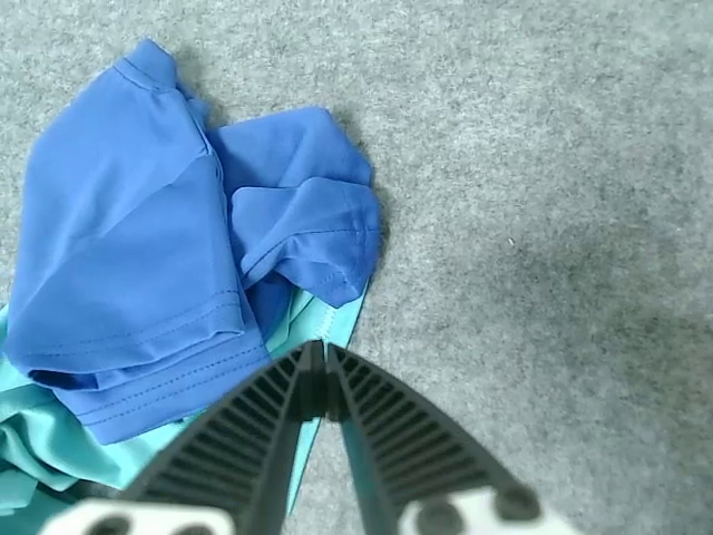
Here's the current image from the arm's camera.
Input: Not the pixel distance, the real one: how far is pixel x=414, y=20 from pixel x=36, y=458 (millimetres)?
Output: 228 millimetres
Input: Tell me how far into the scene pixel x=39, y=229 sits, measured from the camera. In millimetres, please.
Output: 211 millimetres
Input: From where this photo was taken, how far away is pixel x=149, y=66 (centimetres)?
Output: 21.3 centimetres
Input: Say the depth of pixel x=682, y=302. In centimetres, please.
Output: 18.0 centimetres
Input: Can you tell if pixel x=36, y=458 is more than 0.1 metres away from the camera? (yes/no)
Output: Yes
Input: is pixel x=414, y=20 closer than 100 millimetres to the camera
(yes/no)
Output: No
